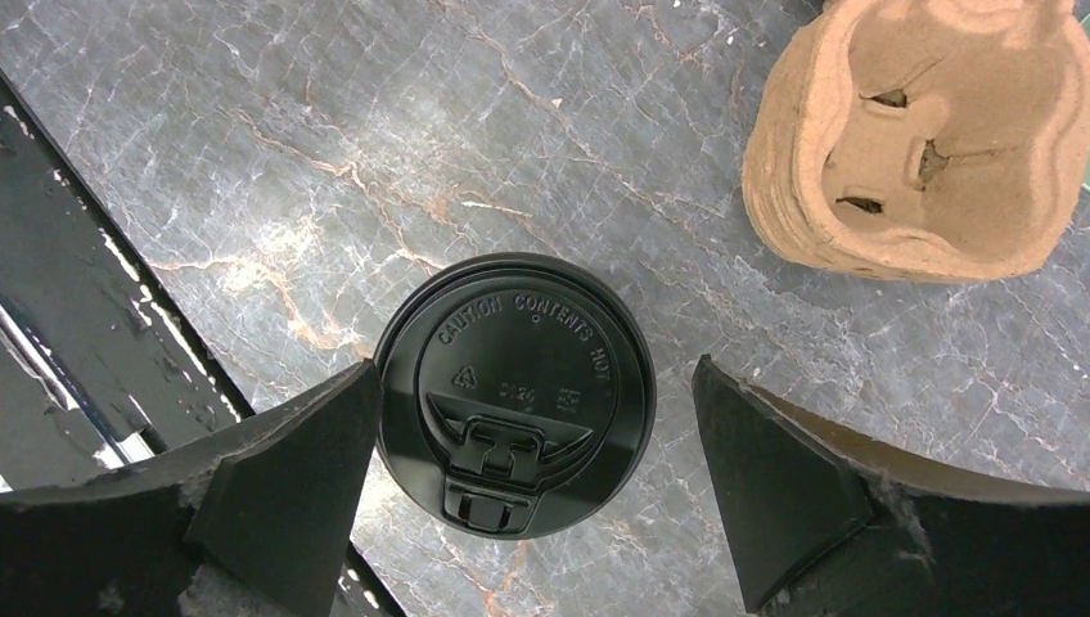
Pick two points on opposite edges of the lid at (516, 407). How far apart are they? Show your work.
Real size ~ 8.5 cm
Endpoints: (512, 253), (520, 537)
Size in the image = sqrt((520 - 512)**2 + (537 - 253)**2) = 284 px
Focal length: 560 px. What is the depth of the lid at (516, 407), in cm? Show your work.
Distance = focal length * real size / size in the image = 560 * 8.5 / 284 = 16.8 cm
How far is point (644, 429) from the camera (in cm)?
16.6
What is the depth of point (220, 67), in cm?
26.4
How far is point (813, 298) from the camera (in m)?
0.283
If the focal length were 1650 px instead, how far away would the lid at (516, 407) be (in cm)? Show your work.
Distance = focal length * real size / size in the image = 1650 * 8.5 / 284 = 49.4 cm
